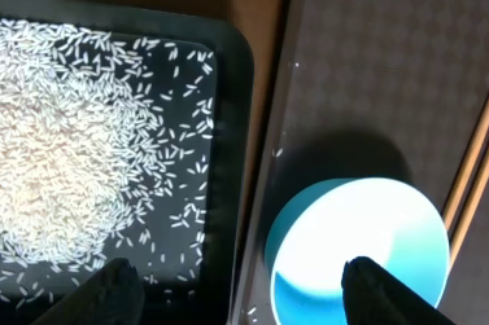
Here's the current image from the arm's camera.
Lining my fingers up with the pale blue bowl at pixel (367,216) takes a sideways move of 3.5in to the right.
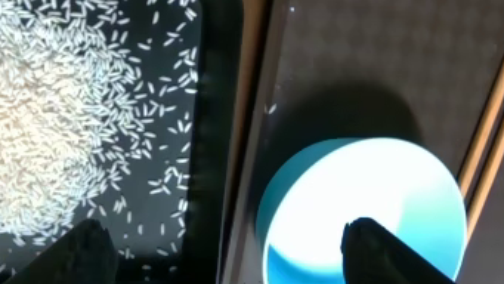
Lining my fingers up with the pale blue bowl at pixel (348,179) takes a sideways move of 3.0in to the right.
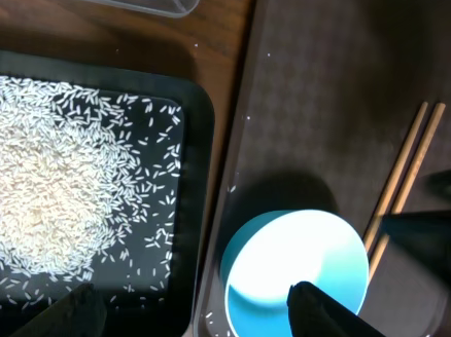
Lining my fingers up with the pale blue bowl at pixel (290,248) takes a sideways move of 3.4in to the right.
